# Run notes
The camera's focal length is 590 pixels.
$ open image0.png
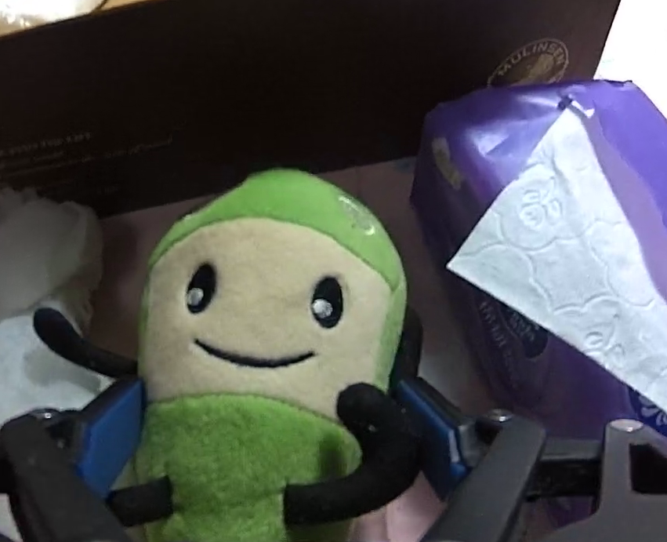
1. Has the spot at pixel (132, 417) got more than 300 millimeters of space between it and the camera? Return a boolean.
false
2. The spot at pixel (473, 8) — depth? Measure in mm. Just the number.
184
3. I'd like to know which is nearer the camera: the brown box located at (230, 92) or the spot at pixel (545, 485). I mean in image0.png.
spot at pixel (545, 485)
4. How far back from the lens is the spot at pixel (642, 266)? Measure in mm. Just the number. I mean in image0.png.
155
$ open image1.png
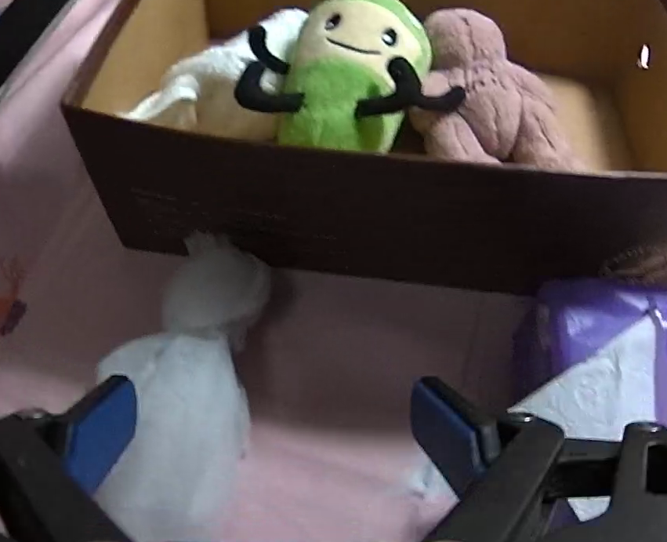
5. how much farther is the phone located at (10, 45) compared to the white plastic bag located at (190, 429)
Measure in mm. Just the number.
204
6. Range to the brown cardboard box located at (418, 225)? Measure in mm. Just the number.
251
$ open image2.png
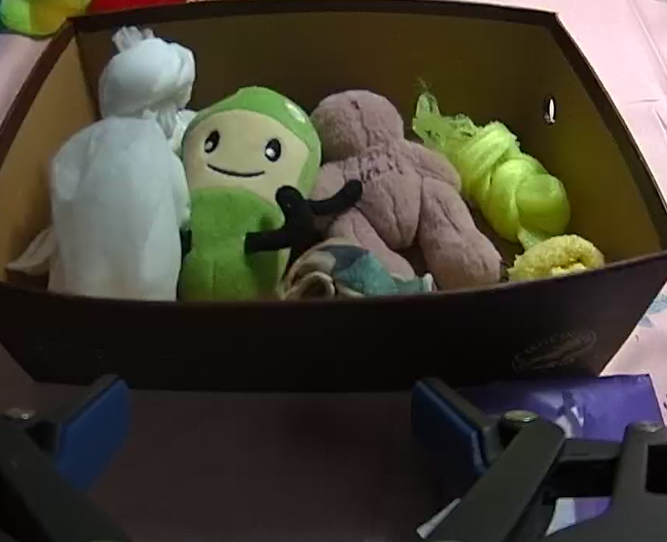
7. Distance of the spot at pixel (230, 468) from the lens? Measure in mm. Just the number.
275
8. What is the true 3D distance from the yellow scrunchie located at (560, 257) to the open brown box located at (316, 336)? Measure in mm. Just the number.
138
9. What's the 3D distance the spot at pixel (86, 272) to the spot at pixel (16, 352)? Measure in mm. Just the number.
69
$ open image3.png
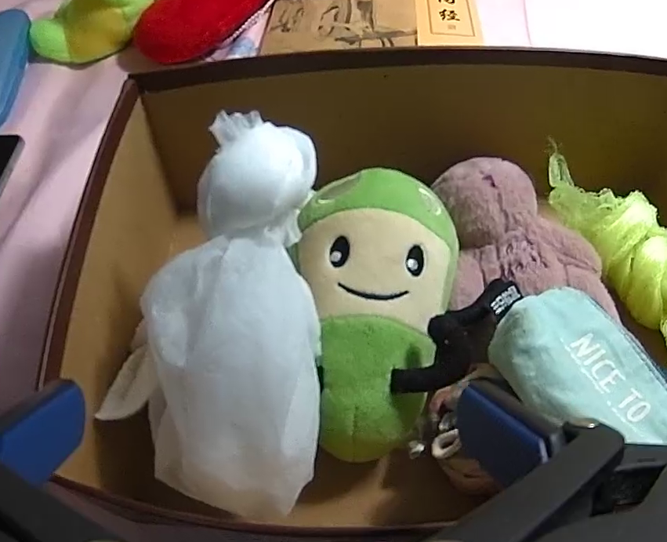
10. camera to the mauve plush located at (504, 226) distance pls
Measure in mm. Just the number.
292
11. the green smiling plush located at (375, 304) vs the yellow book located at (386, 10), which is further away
yellow book
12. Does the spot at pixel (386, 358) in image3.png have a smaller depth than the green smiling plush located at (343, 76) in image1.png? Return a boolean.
true
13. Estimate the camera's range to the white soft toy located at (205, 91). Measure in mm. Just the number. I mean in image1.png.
309
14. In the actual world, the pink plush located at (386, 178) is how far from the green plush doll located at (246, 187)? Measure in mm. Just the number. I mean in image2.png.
85
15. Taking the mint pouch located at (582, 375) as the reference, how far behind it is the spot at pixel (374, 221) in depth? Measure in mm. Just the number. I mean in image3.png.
36
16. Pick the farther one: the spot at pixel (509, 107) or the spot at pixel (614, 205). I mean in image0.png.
spot at pixel (509, 107)
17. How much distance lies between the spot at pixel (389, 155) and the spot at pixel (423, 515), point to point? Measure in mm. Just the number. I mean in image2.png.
204
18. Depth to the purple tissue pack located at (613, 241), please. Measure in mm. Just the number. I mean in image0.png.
159
